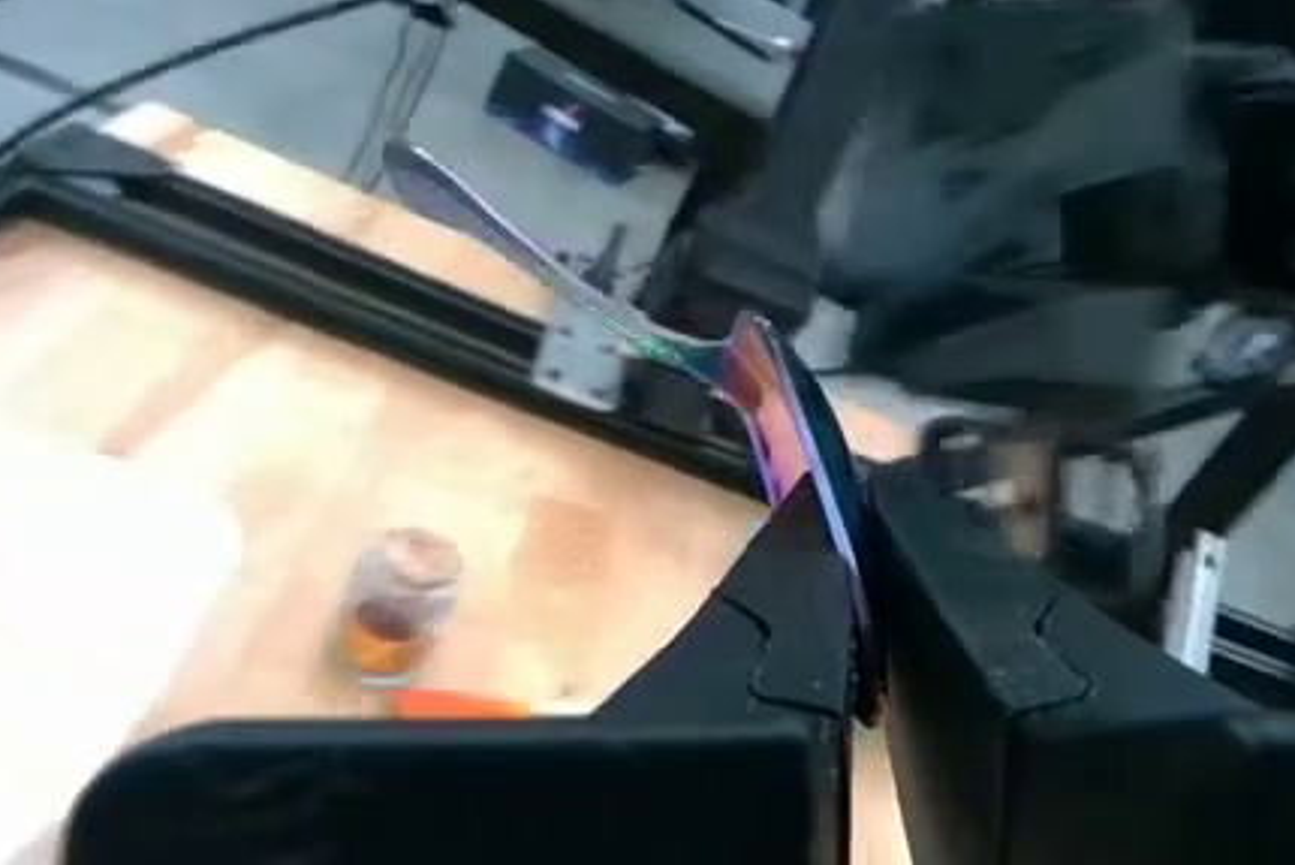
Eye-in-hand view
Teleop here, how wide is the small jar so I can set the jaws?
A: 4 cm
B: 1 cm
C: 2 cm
A
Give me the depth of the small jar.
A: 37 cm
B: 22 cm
A
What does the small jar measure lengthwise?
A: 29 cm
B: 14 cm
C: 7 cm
C
